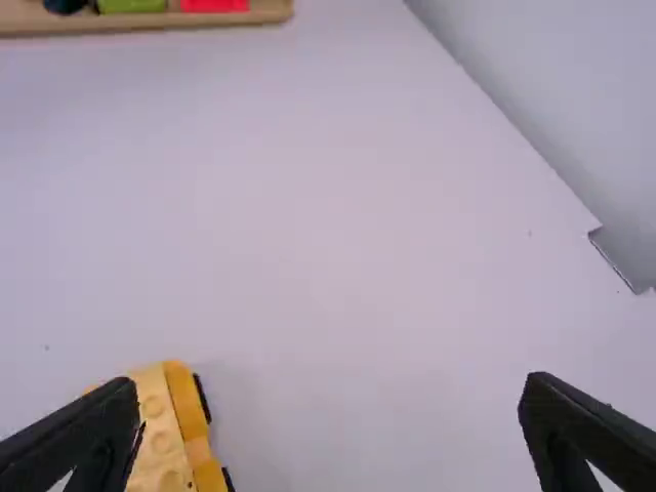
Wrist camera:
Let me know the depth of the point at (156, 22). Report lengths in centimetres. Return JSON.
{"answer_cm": 35.5}
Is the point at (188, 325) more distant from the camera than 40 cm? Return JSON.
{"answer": false}
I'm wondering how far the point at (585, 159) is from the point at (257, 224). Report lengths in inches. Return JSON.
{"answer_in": 13.1}
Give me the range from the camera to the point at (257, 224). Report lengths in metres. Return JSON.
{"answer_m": 0.284}
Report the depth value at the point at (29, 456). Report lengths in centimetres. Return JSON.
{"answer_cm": 6.2}
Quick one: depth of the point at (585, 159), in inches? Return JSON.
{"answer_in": 15.5}
